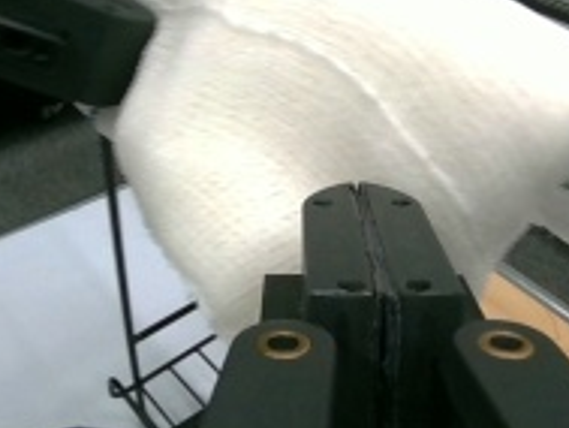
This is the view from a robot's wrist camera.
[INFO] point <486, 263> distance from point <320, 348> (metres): 0.070
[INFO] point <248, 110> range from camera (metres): 0.133
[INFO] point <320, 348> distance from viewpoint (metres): 0.066
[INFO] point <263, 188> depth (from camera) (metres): 0.130
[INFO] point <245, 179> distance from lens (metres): 0.131
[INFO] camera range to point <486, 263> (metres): 0.126
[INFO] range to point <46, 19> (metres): 0.135
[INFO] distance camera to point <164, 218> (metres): 0.136
